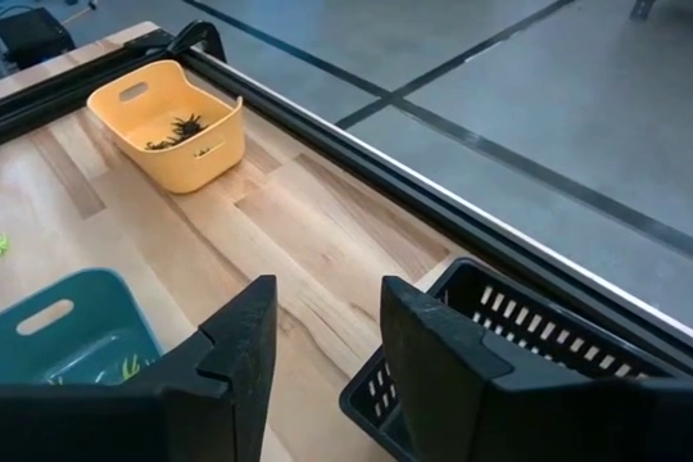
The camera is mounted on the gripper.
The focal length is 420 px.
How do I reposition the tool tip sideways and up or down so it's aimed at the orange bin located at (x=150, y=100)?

Left: 17.1 centimeters / up: 2.5 centimeters

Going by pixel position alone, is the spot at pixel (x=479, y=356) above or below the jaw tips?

Below

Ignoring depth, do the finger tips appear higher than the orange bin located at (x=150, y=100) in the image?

No

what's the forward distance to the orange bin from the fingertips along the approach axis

37.4 centimeters

